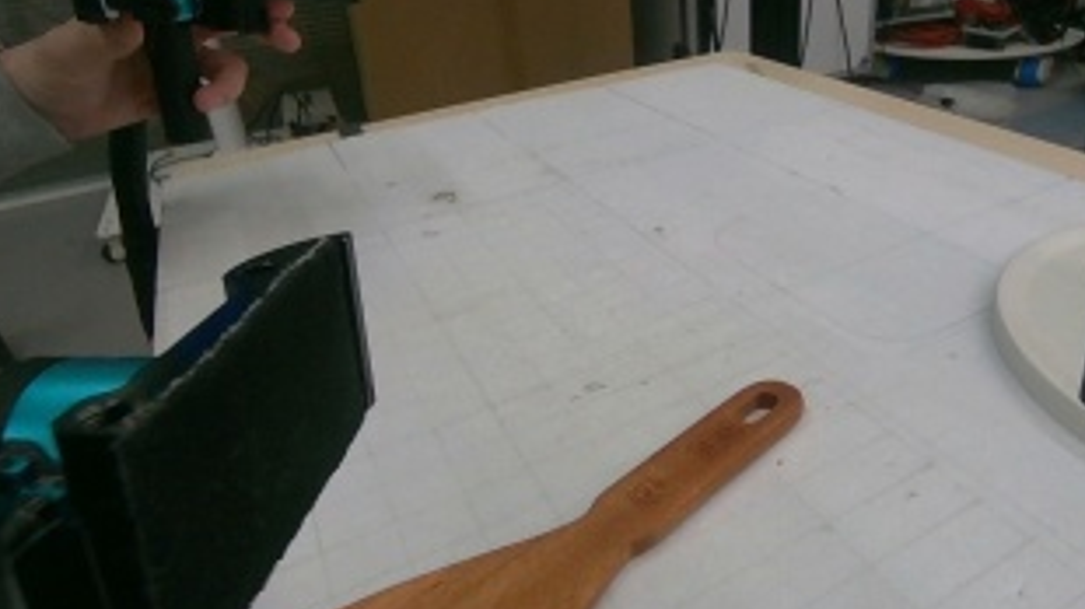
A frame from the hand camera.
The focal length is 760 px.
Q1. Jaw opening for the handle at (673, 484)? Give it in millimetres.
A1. Roughly 22 millimetres

